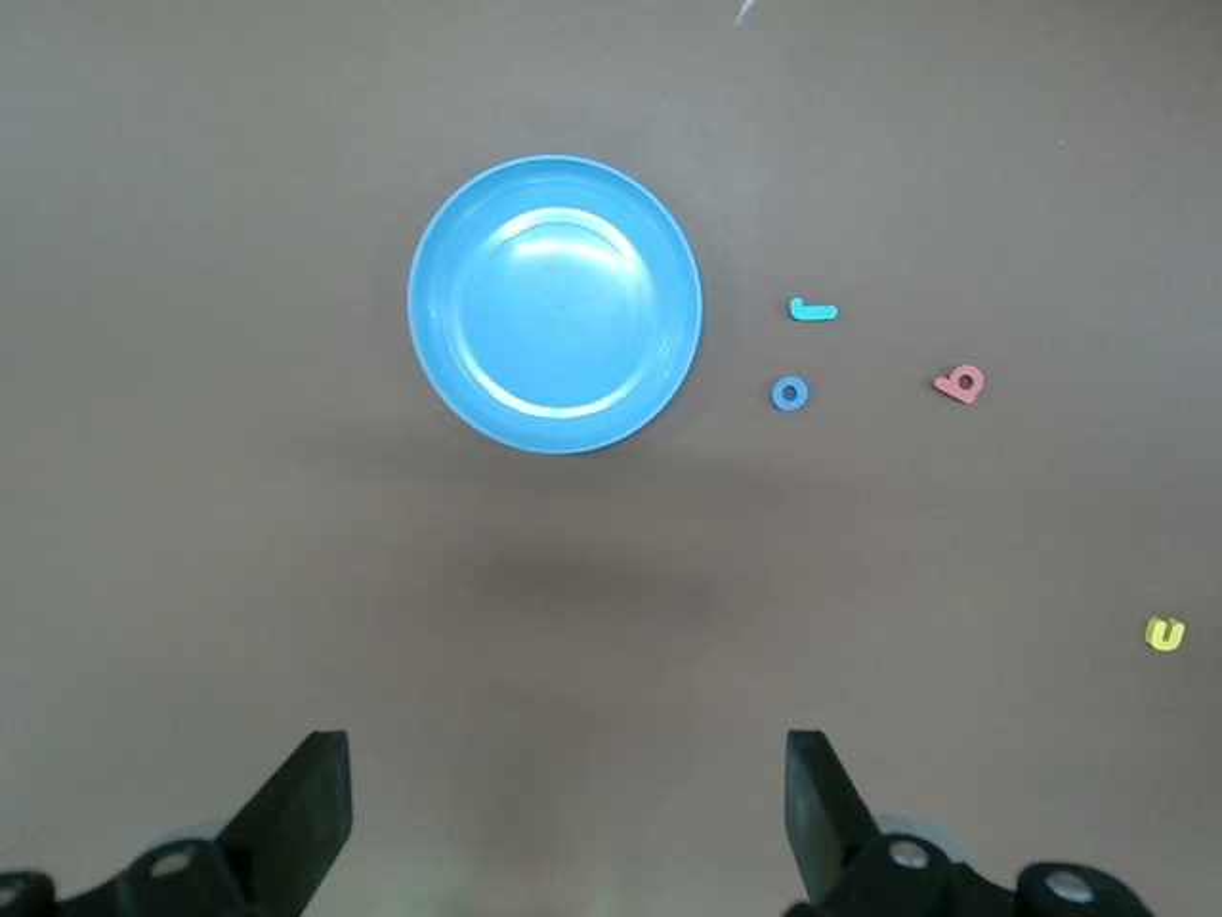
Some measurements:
Is the blue plate more than 88 mm wide, edge to edge? Return a boolean. Answer: True
Depth estimate for the blue plate, please. Report lengths in millimetres. No need to be exact. Answer: Approx. 511 mm.
